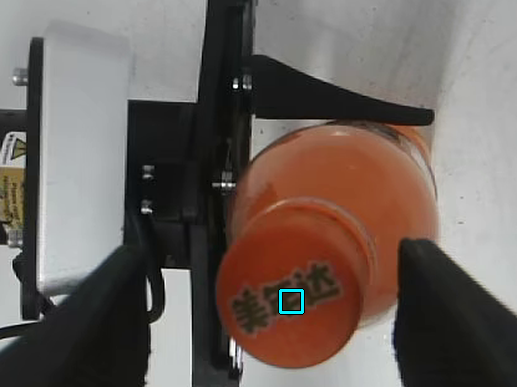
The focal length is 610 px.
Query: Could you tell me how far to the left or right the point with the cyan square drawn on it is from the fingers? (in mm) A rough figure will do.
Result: It comes to 3 mm to the right.
